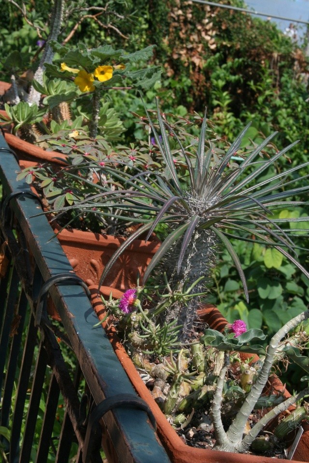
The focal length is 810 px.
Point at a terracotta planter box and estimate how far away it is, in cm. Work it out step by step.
Position in the image: (100, 254)
Edge pixels: (62, 248), (146, 265)
Size in the image = sqrt((146 - 62)^2 + (265 - 248)^2) = 86 px
Real size ≈ 16.0 cm
Depth = focal length * real size / size in the image = 810 * 16.0 / 86 = 150.7 cm
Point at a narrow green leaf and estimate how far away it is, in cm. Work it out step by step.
Position in the image: (234, 259)
Edge pixels: (215, 227), (248, 299)
Size in the image = sqrt((248 - 215)^2 + (299 - 227)^2) = 79 px
Real size ≈ 11.7 cm
Depth = focal length * real size / size in the image = 810 * 11.7 / 79 = 120.0 cm
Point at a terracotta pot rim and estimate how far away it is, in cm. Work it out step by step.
Position in the image: (103, 239)
Edge pixels: (54, 231), (159, 246)
Size in the image = sqrt((159 - 54)^2 + (246 - 231)^2) = 106 px
Real size ≈ 19.7 cm
Depth = focal length * real size / size in the image = 810 * 19.7 / 106 = 150.5 cm
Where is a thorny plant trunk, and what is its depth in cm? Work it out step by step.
Position in the image: (190, 274)
Edge pixels: (179, 340), (204, 230)
Size in the image = sqrt((204 - 179)^2 + (340 - 230)^2) = 113 px
Real size ≈ 17.9 cm
Depth = focal length * real size / size in the image = 810 * 17.9 / 113 = 128.3 cm
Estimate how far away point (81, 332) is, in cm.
99.2
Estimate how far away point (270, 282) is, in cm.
208.0
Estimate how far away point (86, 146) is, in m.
1.522
